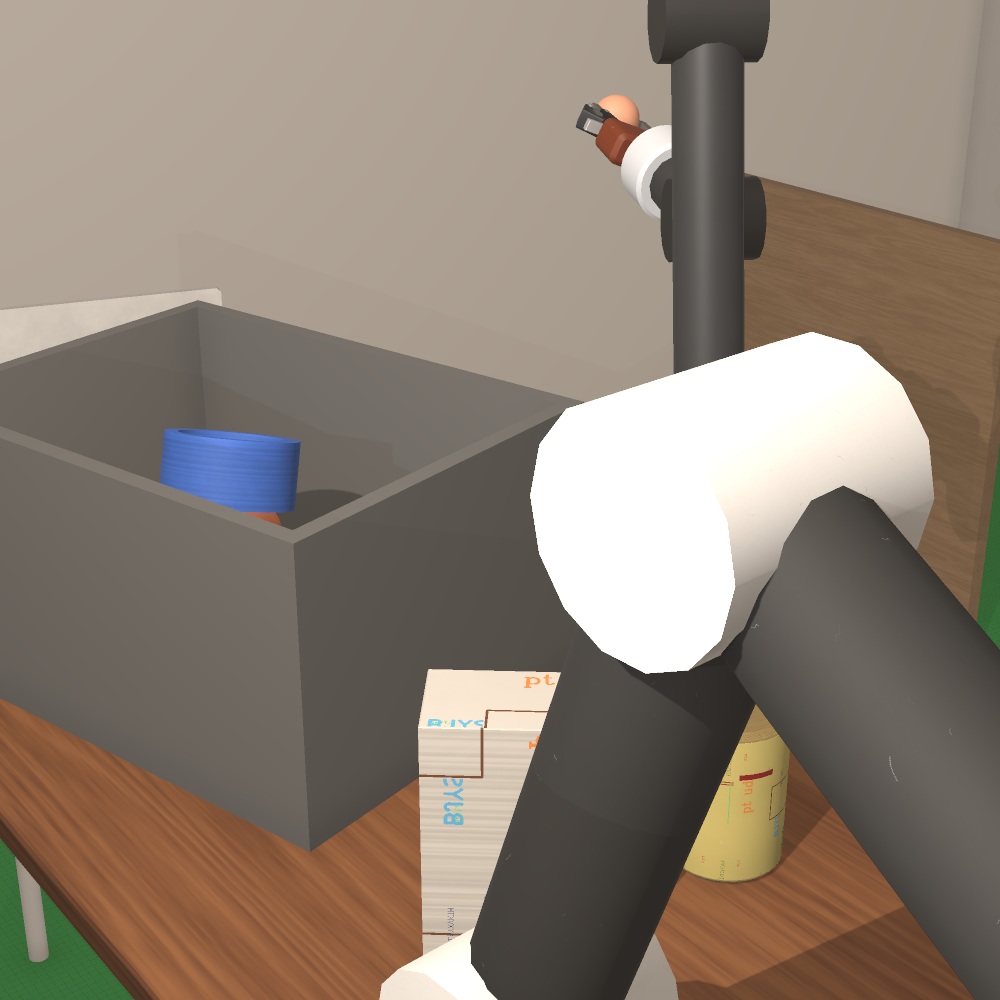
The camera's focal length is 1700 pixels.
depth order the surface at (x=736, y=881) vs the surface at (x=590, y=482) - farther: The surface at (x=736, y=881)
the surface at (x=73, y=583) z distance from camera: 1.164 m
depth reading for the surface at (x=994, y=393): 2.992 m
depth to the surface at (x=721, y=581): 0.526 m
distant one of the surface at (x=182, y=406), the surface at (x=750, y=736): The surface at (x=182, y=406)
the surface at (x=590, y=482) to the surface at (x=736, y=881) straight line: 0.570 m
